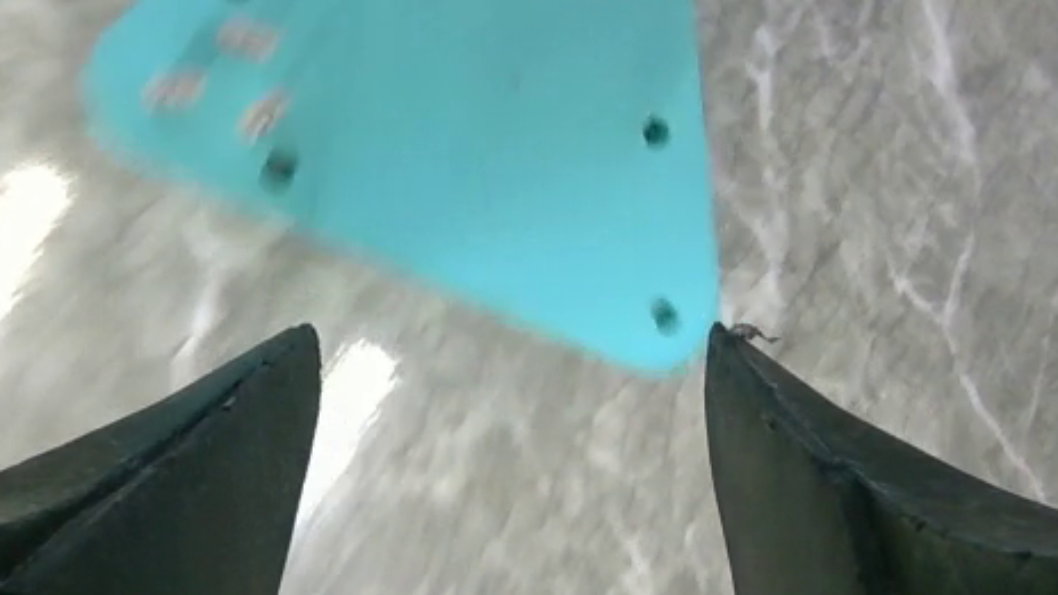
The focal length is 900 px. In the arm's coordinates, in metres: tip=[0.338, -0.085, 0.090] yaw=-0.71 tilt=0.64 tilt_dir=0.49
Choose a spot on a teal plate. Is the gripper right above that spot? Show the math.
Teal plate: at (454, 42)
Spot straight below the gripper: (459, 268)
Error right in the image ≈ 0.000 m
Error up in the image ≈ 0.048 m
Image right, in the arm's axes = (cos(yaw), sin(yaw)) = (cos(-0.71), sin(-0.71)) = (0.758, -0.652)
Image up, in the arm's axes = (-sin(yaw), cos(yaw)) = (0.652, 0.758)
Move = error right · image right + error up · image up = 0.000 · (0.758, -0.652) + 0.048 · (0.652, 0.758) = (0.031, 0.036) m
Target = tip + move = (0.338, -0.085) + (0.031, 0.036) = (0.369, -0.049) m
Distance to move = √(0.031² + 0.036²) = 0.048 m
Lined up (within 0.02 m)? 0.048 ≥ 0.02, so no
